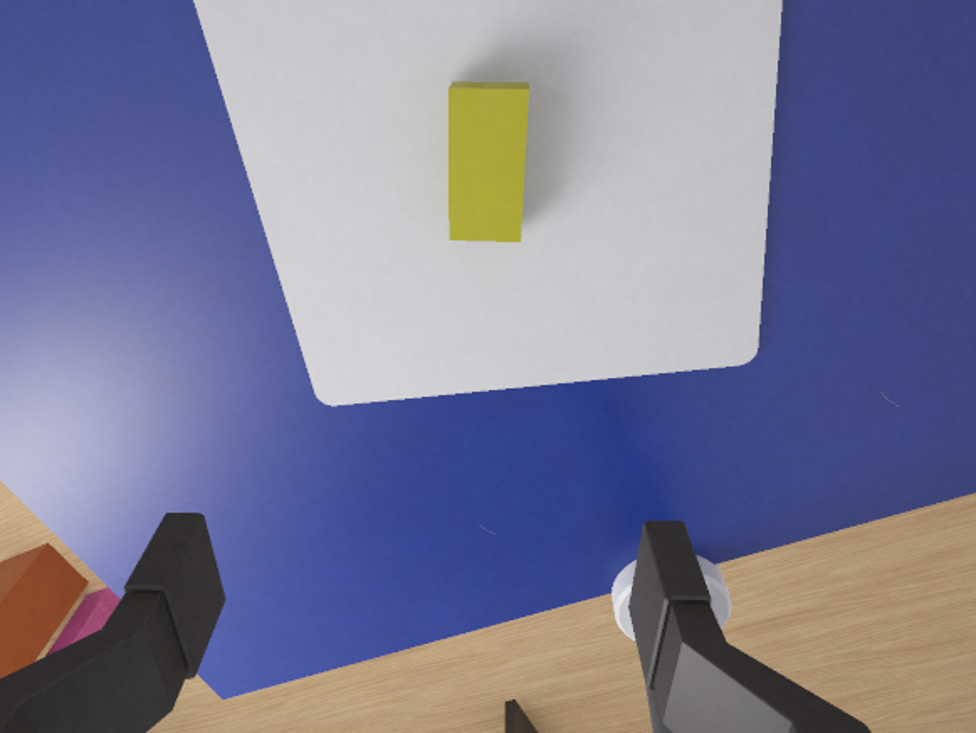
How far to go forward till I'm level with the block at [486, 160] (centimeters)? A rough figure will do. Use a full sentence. The approach depth from the fingertips to the block at [486, 160] is about 29 centimeters.
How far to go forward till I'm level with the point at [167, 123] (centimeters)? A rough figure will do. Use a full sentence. The approach depth from the fingertips to the point at [167, 123] is about 33 centimeters.
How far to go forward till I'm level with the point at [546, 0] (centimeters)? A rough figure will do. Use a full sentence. The approach depth from the fingertips to the point at [546, 0] is about 32 centimeters.
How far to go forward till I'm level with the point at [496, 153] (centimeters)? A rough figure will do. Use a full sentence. The approach depth from the fingertips to the point at [496, 153] is about 29 centimeters.
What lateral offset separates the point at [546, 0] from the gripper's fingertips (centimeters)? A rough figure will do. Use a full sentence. The side offset from the fingertips to the point at [546, 0] works out to 4 centimeters to the right.
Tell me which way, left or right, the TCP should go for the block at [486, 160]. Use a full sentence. From the hand's current position, the block at [486, 160] is to the right.
